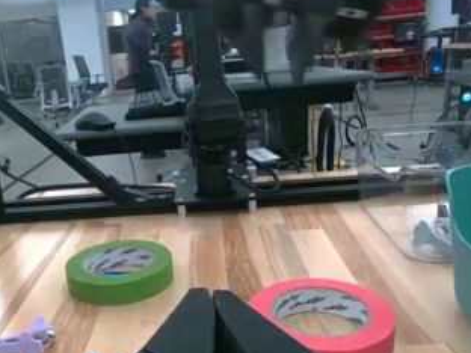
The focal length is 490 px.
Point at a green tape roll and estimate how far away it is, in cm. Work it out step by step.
Position in the image: (120, 273)
Edges: (68, 279), (171, 266)
Size in the image = √((171 − 68)² + (279 − 266)²) = 104 px
Physical size ≈ 11.1 cm
Distance = focal length × physical size ÷ size in the image = 490 × 11.1 ÷ 104 = 52.3 cm
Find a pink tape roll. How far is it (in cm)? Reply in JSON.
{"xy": [357, 352], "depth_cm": 36.0}
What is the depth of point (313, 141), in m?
1.222
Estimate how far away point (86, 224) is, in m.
0.755
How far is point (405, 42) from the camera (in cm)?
453.0
